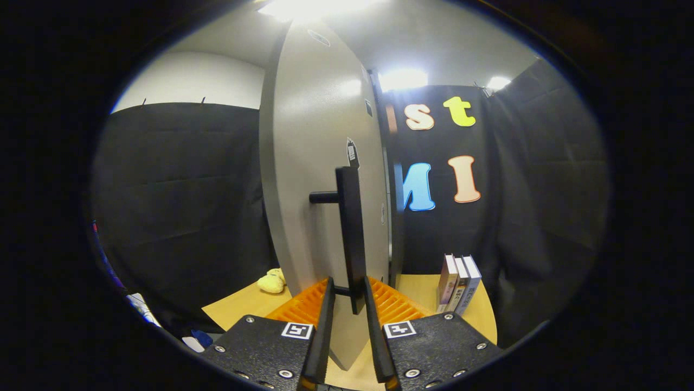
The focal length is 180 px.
Query: which of the table at <238, 307> and the soft yellow toy at <272, 280> does the camera see from farther away
Use a full sentence.
Result: Given the table at <238, 307> and the soft yellow toy at <272, 280>, the farther one from the lens is the soft yellow toy.
Query: What's the depth of the spot at pixel <488, 171> in this frame? Use m. Use a full sentence.
Result: The spot at pixel <488, 171> appears at a camera distance of 0.764 metres.
Query: how much further back is the spot at pixel <490, 172> compared to the spot at pixel <292, 284>
Use m. Use a full sentence.
Result: The depth of the spot at pixel <490, 172> exceeds that of the spot at pixel <292, 284> by 0.640 metres.
Query: What's the camera depth reading for the spot at pixel <244, 225>? Use m. Tell me briefly.
Result: The spot at pixel <244, 225> sits 1.005 metres from the camera.
